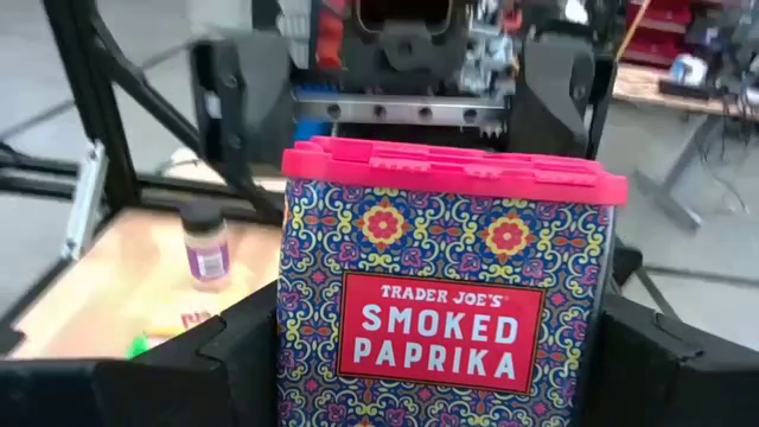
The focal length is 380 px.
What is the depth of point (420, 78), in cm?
17.8
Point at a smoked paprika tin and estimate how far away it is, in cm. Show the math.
Position in the image: (446, 241)
Edges: (279, 280), (600, 295)
Span in the image = √((600 − 279)² + (295 − 280)²) = 321 px
Actual span ≈ 5.8 cm
Depth = focal length × actual span / span in the image = 380 × 5.8 / 321 = 6.9 cm
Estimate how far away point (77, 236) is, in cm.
48.7
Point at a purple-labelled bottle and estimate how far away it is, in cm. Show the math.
Position in the image: (204, 224)
Edges: (187, 249), (226, 243)
Span in the image = √((226 − 187)² + (249 − 243)²) = 39 px
Actual span ≈ 4.2 cm
Depth = focal length × actual span / span in the image = 380 × 4.2 / 39 = 40.9 cm
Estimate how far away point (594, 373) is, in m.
0.075
